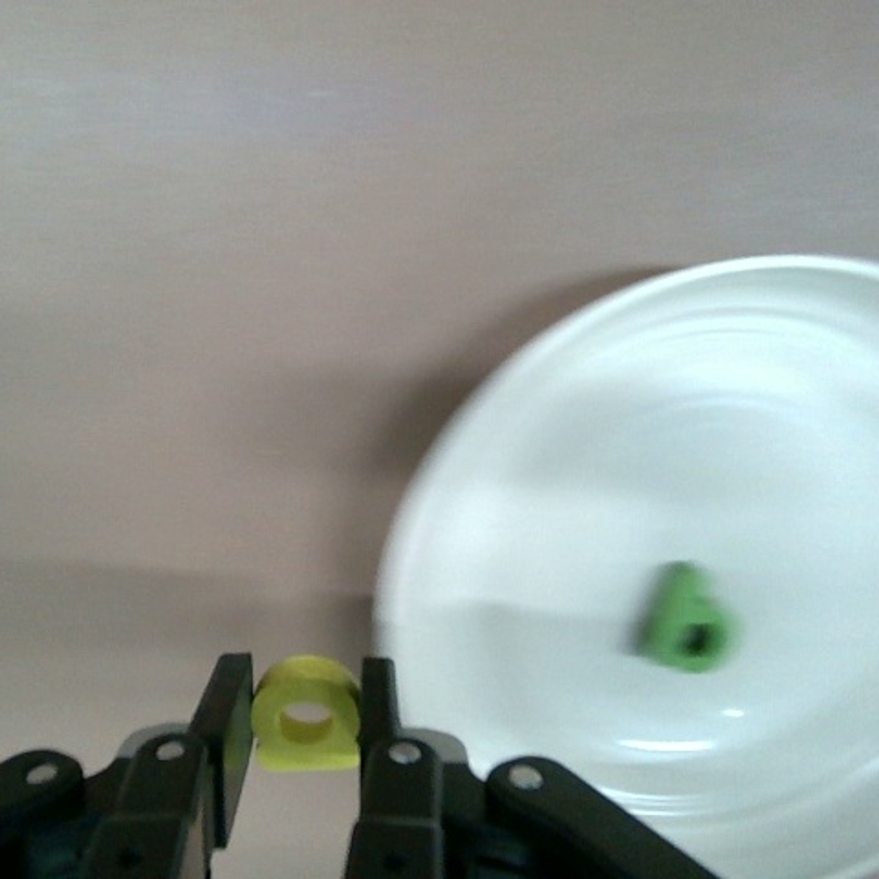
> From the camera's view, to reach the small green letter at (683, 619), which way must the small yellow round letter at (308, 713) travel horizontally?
Right
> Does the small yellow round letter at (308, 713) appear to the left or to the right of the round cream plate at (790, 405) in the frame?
Left
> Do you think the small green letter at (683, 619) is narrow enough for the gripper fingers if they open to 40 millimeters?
Yes
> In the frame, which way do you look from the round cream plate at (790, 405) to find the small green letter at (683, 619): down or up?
Down
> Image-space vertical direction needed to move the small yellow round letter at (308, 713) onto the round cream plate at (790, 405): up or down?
Up
